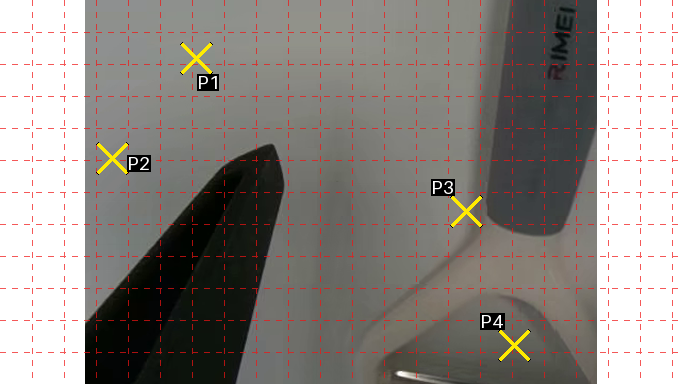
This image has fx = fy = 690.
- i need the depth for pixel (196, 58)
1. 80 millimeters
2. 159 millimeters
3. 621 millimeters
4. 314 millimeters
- 2. 159 millimeters
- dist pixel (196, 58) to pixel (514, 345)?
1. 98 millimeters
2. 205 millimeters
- 1. 98 millimeters
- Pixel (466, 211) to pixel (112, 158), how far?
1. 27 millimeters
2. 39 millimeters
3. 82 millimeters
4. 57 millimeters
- 3. 82 millimeters
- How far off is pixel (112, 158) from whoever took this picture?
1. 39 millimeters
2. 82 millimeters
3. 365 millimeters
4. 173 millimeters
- 4. 173 millimeters
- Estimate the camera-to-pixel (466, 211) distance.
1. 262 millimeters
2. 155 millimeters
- 2. 155 millimeters
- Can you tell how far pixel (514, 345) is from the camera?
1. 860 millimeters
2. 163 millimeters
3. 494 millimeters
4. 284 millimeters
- 2. 163 millimeters
